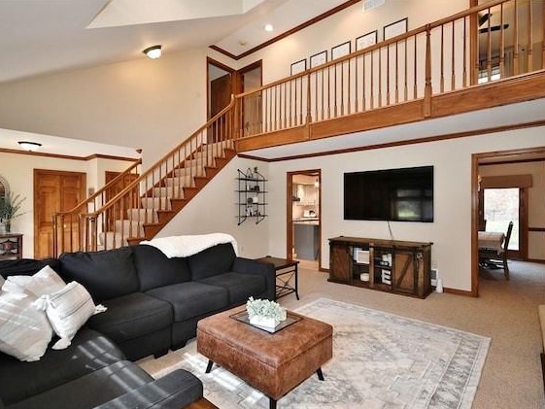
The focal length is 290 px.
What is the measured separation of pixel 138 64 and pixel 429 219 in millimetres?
5707

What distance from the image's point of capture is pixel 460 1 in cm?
435

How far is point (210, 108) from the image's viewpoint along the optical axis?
779 centimetres

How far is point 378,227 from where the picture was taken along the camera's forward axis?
5205 mm

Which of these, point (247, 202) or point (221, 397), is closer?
point (221, 397)

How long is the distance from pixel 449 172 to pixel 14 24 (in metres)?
5.30

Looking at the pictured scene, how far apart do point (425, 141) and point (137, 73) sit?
513 cm

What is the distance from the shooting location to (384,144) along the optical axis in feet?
16.5

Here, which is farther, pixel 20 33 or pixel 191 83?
pixel 191 83

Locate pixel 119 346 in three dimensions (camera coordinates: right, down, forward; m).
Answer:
(-1.17, 1.09, 2.29)

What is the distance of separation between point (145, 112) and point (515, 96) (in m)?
5.58

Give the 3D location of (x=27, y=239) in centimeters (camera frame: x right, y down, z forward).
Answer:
(-490, 70, 607)

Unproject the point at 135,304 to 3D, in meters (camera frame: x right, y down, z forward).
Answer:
(-1.17, 0.86, 2.56)

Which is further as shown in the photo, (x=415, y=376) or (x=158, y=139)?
(x=158, y=139)

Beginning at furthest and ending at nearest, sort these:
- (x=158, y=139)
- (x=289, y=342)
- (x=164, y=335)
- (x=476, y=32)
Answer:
1. (x=158, y=139)
2. (x=476, y=32)
3. (x=164, y=335)
4. (x=289, y=342)

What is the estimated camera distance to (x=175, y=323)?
8.76ft

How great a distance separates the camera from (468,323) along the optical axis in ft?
10.7

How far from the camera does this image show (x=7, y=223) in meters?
5.69

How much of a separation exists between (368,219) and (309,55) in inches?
146

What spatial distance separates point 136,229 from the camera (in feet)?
15.1

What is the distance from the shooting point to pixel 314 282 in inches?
203

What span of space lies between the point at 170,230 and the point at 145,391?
12.8ft

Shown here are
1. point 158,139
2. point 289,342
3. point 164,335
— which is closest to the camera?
point 289,342
